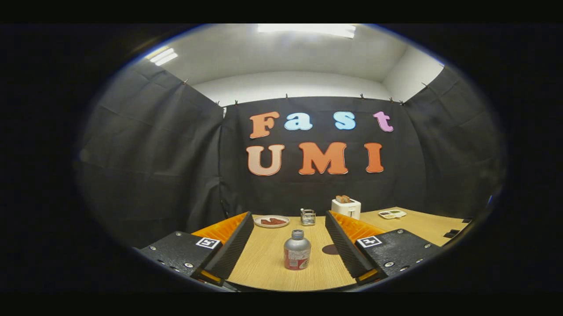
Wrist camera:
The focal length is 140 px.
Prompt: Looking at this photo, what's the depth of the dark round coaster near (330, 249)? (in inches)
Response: Estimated at 17.3 in.

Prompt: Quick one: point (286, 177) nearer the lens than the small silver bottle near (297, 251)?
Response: no

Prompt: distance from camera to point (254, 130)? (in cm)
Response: Estimated at 106.2 cm.

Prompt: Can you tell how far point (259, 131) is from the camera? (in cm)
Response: I'd estimate 105.5 cm.

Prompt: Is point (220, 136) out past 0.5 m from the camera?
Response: yes

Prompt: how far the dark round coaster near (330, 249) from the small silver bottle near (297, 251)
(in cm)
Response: Around 21.4 cm, point to point.

